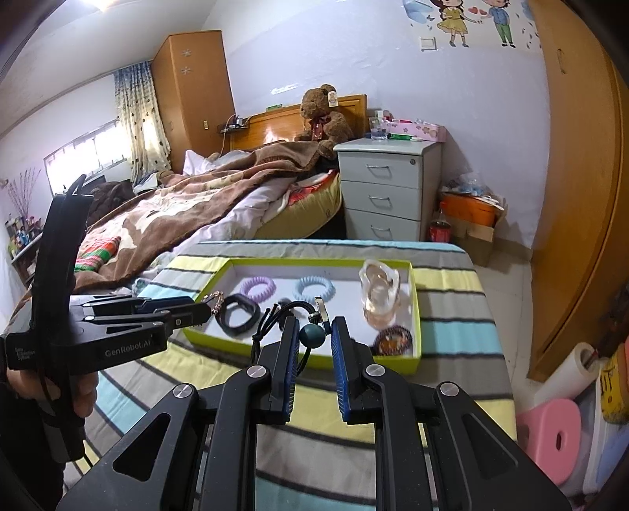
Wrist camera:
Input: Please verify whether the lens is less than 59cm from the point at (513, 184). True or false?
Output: false
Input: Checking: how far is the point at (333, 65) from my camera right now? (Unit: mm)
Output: 1178mm from the camera.
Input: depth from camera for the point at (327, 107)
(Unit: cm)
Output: It's 107.4cm away.
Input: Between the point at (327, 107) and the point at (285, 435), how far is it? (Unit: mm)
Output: Looks like 1329mm.
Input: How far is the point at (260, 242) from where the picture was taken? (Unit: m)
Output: That's 0.477m.
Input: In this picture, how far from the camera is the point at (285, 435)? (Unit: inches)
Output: Depth: 6.9in.
